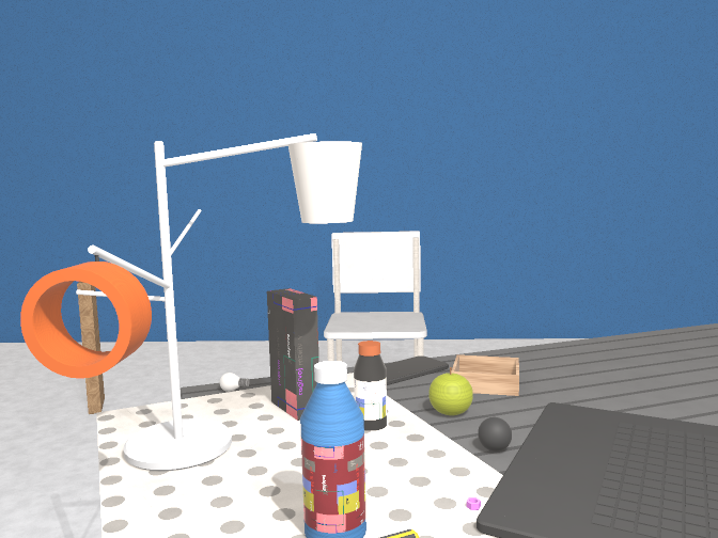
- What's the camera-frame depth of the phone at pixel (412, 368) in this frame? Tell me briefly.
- Roughly 105.5 centimetres from the viewpoint.
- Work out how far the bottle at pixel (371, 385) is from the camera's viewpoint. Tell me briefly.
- 80.7 centimetres, roughly.
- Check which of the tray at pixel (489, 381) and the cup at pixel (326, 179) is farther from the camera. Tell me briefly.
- The tray.
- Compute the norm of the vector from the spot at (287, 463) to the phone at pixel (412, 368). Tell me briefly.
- They're about 38.0 centimetres apart.
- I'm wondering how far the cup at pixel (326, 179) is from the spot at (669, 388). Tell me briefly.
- Estimated: 66.5 centimetres.
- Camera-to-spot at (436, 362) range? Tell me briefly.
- Around 109.0 centimetres.
